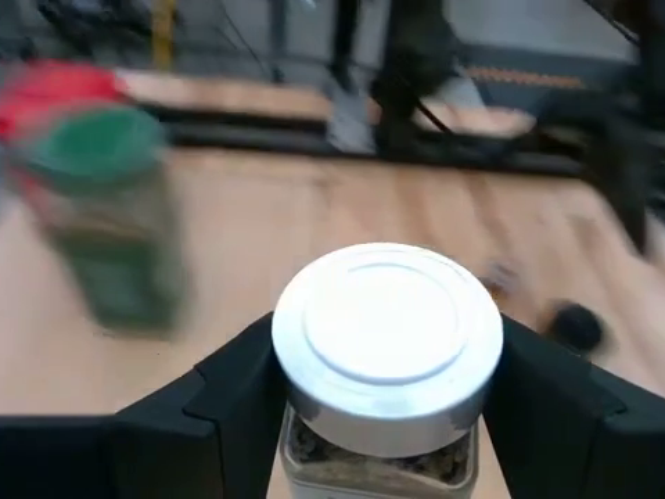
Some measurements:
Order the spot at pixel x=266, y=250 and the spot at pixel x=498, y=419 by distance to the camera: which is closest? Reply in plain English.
Comparing the spot at pixel x=266, y=250 and the spot at pixel x=498, y=419, the smaller distance from the camera belongs to the spot at pixel x=498, y=419.

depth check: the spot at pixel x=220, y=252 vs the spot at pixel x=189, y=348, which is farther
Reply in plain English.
Depth comparison of the spot at pixel x=220, y=252 and the spot at pixel x=189, y=348: the farther is the spot at pixel x=220, y=252.

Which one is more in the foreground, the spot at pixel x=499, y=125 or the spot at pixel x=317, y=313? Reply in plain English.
Looking at the spot at pixel x=499, y=125 and the spot at pixel x=317, y=313, what sits nearer the lens is the spot at pixel x=317, y=313.

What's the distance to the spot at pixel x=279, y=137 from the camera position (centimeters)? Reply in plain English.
The camera sees the spot at pixel x=279, y=137 at a depth of 60.1 centimeters.

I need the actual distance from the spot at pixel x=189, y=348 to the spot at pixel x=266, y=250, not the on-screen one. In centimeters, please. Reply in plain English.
The spot at pixel x=266, y=250 lies at a distance from the spot at pixel x=189, y=348 of about 25.7 centimeters.

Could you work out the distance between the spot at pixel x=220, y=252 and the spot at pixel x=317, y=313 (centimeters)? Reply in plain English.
distance from the spot at pixel x=220, y=252 to the spot at pixel x=317, y=313 is roughly 39.7 centimeters

